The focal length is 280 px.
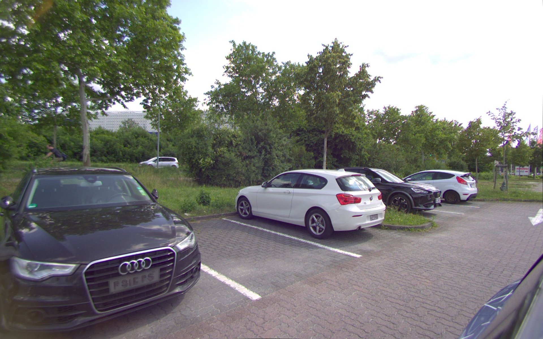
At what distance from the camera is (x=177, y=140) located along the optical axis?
608 inches

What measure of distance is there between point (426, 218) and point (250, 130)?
1119 cm

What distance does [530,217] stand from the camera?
8951mm

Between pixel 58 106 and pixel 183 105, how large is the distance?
14.2 m

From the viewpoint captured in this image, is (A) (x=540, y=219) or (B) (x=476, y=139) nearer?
(A) (x=540, y=219)

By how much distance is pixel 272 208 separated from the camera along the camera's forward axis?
7.14 m

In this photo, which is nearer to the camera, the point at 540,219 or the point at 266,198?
the point at 266,198

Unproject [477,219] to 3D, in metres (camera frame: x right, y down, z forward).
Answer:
(6.28, 1.54, 8.42)

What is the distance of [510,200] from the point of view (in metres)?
13.3

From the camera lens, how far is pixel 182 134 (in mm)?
14803

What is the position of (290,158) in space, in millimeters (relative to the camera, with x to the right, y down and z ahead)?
(1570, -497, 19374)

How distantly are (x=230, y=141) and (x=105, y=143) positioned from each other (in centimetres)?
3968

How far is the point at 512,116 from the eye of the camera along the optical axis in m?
15.2

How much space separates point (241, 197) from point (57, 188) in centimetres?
445

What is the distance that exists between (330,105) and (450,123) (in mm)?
71420

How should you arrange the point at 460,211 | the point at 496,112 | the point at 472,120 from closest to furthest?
the point at 460,211
the point at 496,112
the point at 472,120

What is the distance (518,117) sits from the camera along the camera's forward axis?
47.9 feet

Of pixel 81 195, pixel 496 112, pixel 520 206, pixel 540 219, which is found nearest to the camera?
pixel 81 195

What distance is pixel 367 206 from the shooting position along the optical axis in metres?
5.80

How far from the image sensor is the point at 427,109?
189 feet

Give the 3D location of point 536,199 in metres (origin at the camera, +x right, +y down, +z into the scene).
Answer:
(12.60, 1.52, 13.19)

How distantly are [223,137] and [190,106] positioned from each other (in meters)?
27.4

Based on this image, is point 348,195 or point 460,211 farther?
point 460,211
